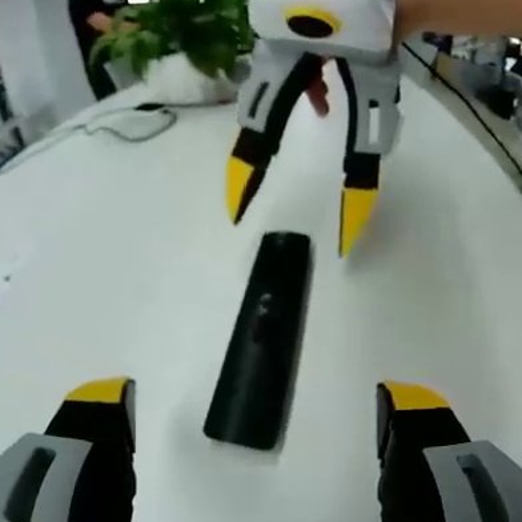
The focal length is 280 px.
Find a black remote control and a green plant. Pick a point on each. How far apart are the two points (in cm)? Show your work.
Black remote control: pixel (247, 414), depth ~ 12.5 cm
Green plant: pixel (199, 21), depth ~ 38.8 cm
Gap in the image plane ~ 50.0 cm
Depth gap = 38.8 - 12.5 = 26.3 cm
Straight-line distance = sqrt(gap in the image plane**2 + depth gap**2) = sqrt(50.0**2 + 26.3**2) = 56.5 cm
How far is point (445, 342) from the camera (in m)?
0.147
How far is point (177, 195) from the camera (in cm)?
29.6
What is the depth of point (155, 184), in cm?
32.0
